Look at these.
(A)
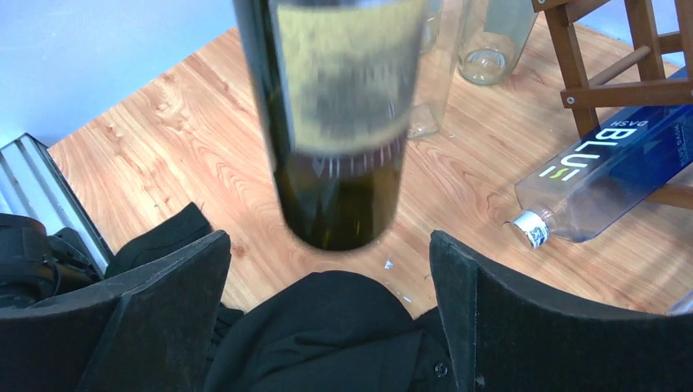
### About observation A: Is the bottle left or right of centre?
Right.

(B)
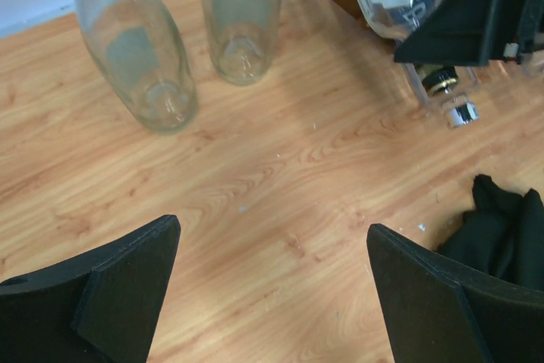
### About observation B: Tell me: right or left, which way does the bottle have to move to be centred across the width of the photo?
Right.

